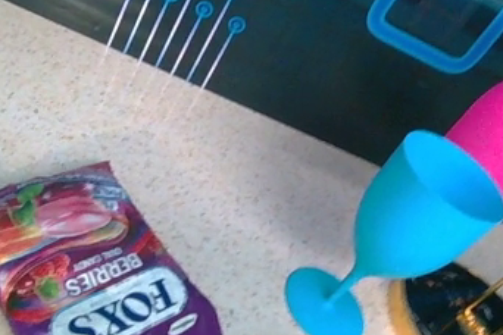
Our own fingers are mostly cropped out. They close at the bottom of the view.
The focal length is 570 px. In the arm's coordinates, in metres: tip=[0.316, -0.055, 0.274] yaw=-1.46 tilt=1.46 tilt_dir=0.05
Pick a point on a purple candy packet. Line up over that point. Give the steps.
Purple candy packet: pixel (105, 312)
Going straight down, the gripper lands: below the image
Error right in the image ≈ 0.024 m
Error up in the image ≈ 0.160 m
Image right, in the arm's axes = (cos(yaw), sin(yaw)) = (cos(-1.46), sin(-1.46)) = (0.111, -0.994)
Image up, in the arm's axes = (-sin(yaw), cos(yaw)) = (0.994, 0.111)
Move = error right · image right + error up · image up = 0.024 · (0.111, -0.994) + 0.160 · (0.994, 0.111) = (0.162, -0.006) m
Goal = tip + move = (0.316, -0.055) + (0.162, -0.006) = (0.478, -0.061) m
Length of the move = √(0.162² + (-0.006)²) = 0.162 m
Lined up to begin with (within 0.02 m)? 0.162 ≥ 0.02, so no
